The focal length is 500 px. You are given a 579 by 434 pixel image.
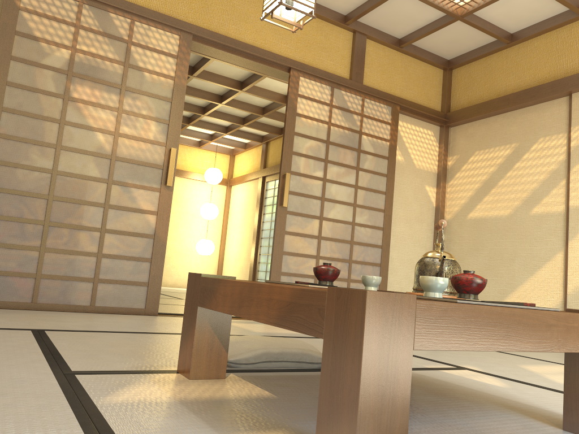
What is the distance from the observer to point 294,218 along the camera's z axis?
4.47m

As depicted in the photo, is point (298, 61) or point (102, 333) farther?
point (298, 61)

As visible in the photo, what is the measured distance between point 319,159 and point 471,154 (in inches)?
70.7

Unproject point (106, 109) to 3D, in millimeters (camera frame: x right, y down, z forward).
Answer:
(-1352, -789, 3694)

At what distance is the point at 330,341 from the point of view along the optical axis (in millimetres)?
1026

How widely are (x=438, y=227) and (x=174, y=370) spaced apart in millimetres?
1111

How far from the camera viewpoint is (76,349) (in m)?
2.02

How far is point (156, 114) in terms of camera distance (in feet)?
12.8

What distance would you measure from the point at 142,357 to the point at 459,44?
4748 millimetres

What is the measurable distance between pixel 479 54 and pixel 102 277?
4.34 m

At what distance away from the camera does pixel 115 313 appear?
11.9 ft

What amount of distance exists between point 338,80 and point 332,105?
0.96 ft

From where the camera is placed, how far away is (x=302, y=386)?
5.64 ft

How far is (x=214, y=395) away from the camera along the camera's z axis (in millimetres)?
1476

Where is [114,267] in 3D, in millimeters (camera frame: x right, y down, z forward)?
(-1276, 369, 3657)

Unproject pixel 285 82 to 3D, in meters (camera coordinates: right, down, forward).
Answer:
(-0.06, -1.75, 6.52)

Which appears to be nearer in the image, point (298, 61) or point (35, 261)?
point (35, 261)

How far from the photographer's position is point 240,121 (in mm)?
8541

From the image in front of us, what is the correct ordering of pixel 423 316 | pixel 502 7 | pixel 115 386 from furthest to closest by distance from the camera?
pixel 502 7 > pixel 115 386 > pixel 423 316

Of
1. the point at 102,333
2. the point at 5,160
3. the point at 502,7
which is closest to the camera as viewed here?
the point at 102,333

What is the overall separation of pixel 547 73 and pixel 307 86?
2.23 metres

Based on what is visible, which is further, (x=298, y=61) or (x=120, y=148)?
(x=298, y=61)

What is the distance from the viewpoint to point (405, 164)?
5.34 m
